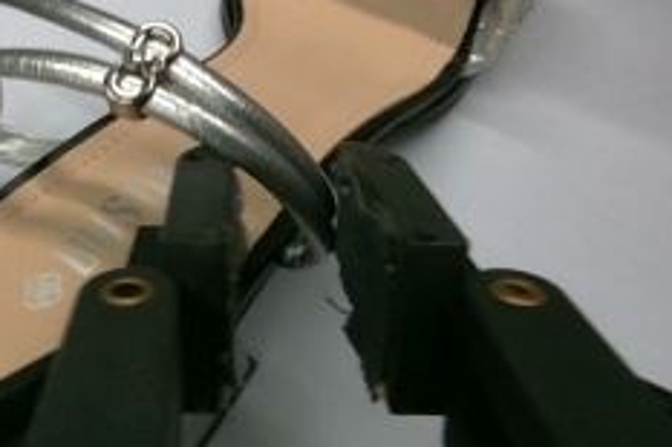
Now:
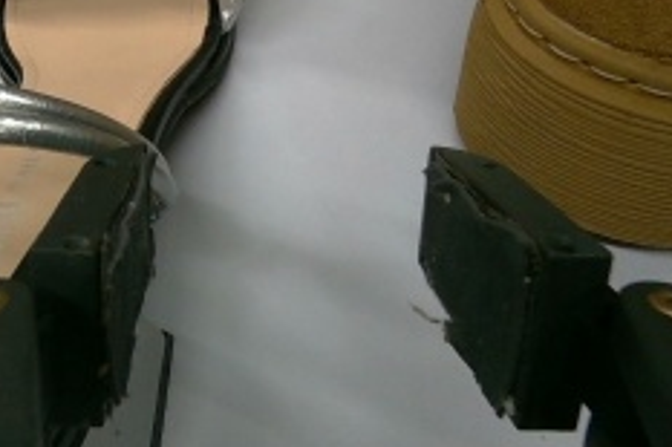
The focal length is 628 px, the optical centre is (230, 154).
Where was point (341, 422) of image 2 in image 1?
out of view
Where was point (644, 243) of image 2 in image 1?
out of view
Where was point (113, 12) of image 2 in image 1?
[358, 4]
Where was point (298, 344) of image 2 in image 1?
hidden
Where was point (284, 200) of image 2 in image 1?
[555, 251]
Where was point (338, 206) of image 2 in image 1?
[620, 270]
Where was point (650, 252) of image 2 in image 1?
out of view
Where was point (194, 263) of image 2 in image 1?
hidden
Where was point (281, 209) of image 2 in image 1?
[552, 261]
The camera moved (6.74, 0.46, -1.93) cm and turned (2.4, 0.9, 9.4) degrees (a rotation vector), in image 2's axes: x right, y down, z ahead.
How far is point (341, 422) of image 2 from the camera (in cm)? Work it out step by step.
Match in image 1: out of view, so can't triangulate
Depth ≈ 13.9 cm
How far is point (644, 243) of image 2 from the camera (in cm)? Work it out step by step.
Match in image 1: out of view, so can't triangulate
Depth ≈ 14.8 cm
